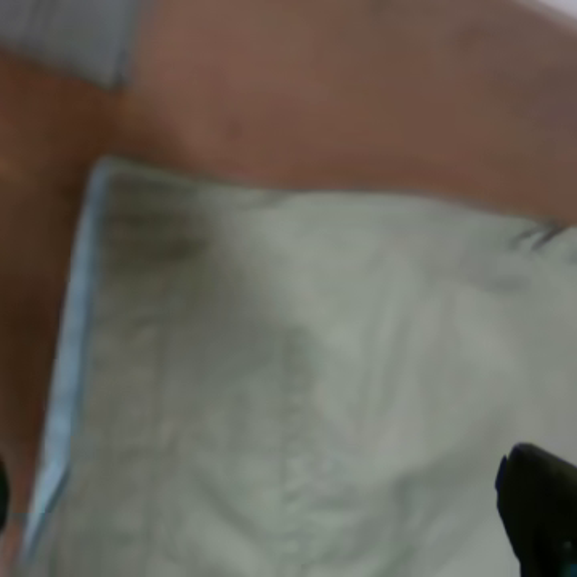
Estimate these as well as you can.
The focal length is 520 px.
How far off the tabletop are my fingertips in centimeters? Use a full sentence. To bring its tips level with the tabletop, the hand must descend 17.5 centimetres.
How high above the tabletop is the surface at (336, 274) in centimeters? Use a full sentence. The surface at (336, 274) is 0.0 centimetres above the tabletop.
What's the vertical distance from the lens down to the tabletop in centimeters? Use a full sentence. The lens's height over the tabletop is 26.9 centimetres.
